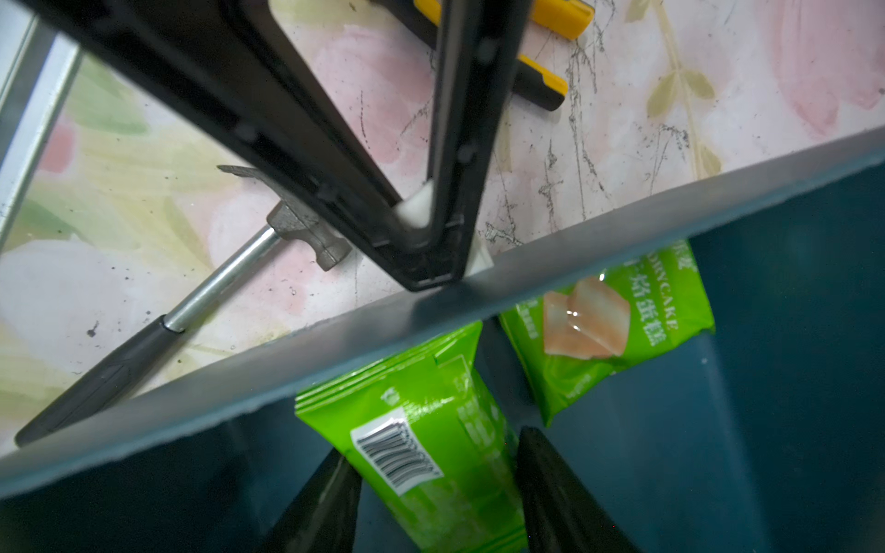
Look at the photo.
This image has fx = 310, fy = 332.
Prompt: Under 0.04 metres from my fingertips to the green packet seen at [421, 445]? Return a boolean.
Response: True

